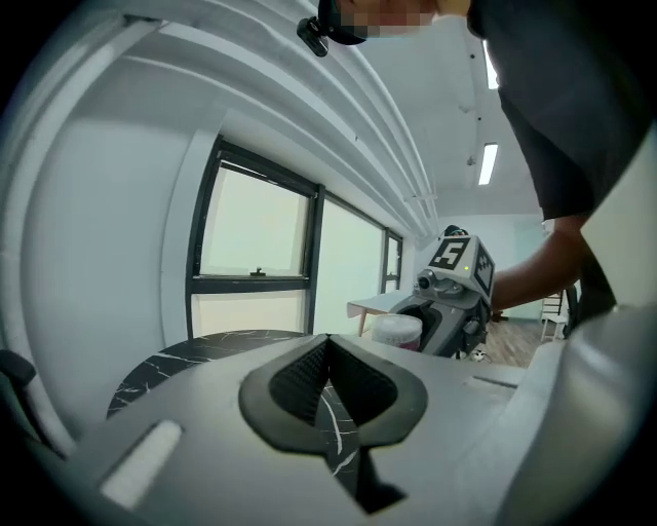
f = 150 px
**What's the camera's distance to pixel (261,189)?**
I'd say 39.5 in.

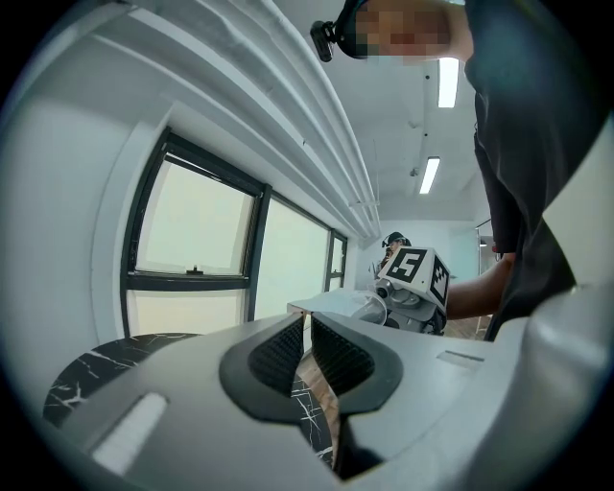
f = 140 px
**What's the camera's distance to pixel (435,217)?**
I'd say 121.9 in.

